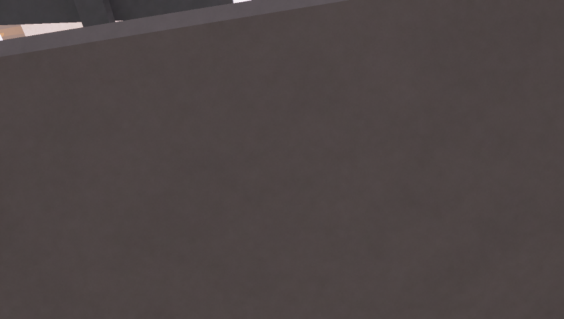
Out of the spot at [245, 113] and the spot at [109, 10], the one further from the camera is the spot at [109, 10].
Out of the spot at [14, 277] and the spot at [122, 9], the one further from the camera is the spot at [122, 9].
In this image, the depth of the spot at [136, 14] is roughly 105.0 centimetres.
